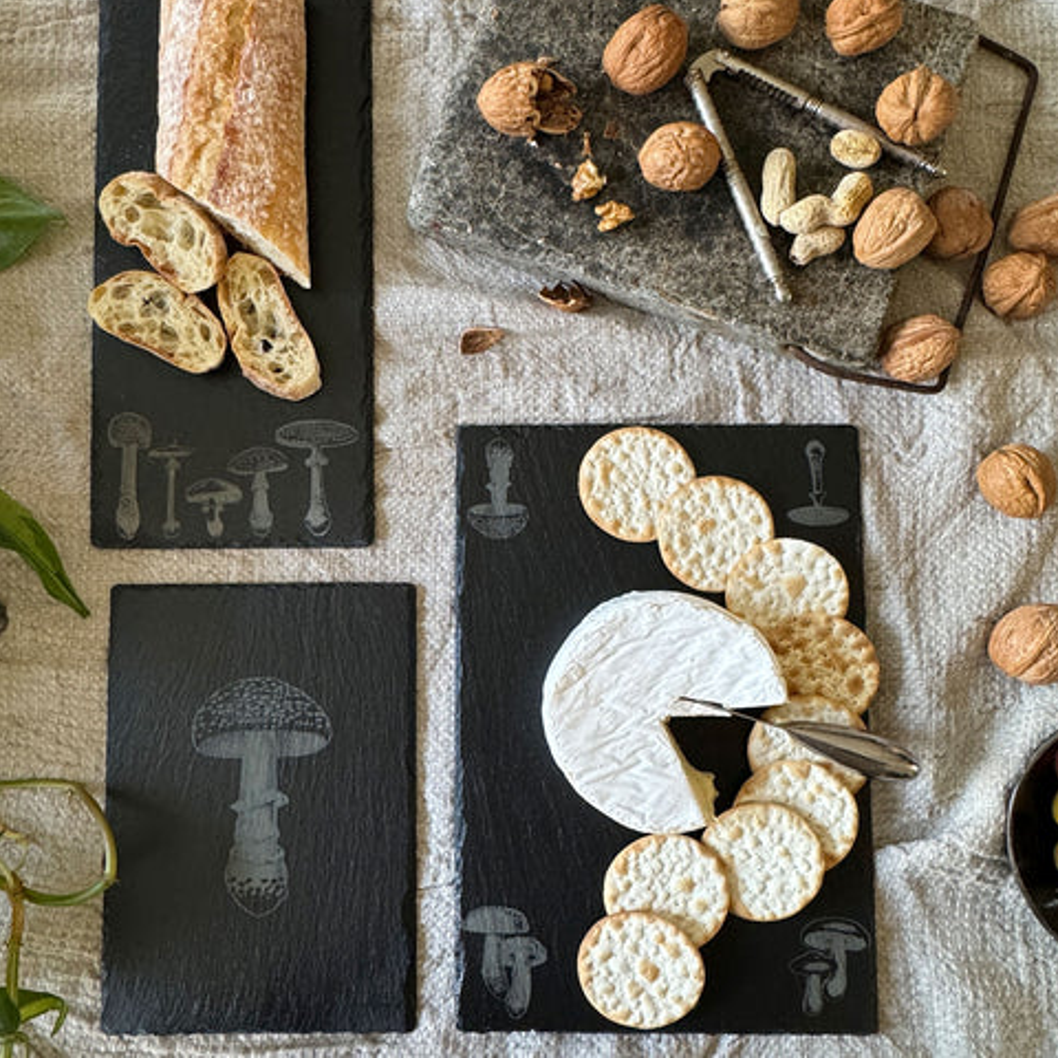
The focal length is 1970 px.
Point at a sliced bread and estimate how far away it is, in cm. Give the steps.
Position in the image: (265, 329)
Edge pixels: (232, 254), (298, 400)
Span in the image = sqrt((298 - 232)**2 + (400 - 254)**2) = 160 px
Real span ~ 7.8 cm
Distance from the camera = focal length * real span / span in the image = 1970 * 7.8 / 160 = 96.0 cm
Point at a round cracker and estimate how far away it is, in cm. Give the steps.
Position in the image: (640, 970)
Edge pixels: (583, 940), (697, 999)
Span in the image = sqrt((697 - 583)**2 + (999 - 940)**2) = 128 px
Real span ~ 6.1 cm
Distance from the camera = focal length * real span / span in the image = 1970 * 6.1 / 128 = 93.9 cm
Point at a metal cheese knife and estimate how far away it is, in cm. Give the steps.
Position in the image: (836, 743)
Edge pixels: (682, 695), (918, 770)
Span in the image = sqrt((918 - 682)**2 + (770 - 695)**2) = 248 px
Real span ~ 11.4 cm
Distance from the camera = focal length * real span / span in the image = 1970 * 11.4 / 248 = 90.6 cm
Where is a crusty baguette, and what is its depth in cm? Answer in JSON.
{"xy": [236, 84], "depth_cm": 93.5}
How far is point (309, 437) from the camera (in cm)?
95.6
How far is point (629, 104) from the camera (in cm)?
94.2
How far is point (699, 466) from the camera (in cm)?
95.8
